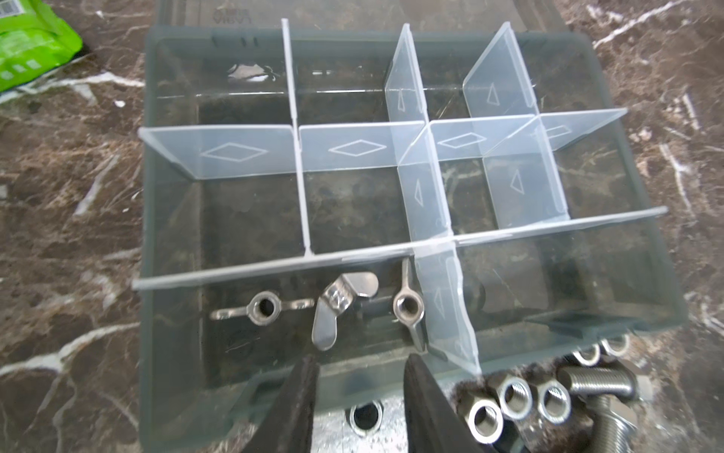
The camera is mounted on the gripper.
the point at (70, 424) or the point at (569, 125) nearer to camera The point at (70, 424).
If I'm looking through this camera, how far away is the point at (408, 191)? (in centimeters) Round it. ~18 cm.
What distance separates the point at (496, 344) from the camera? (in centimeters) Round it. ~16 cm.
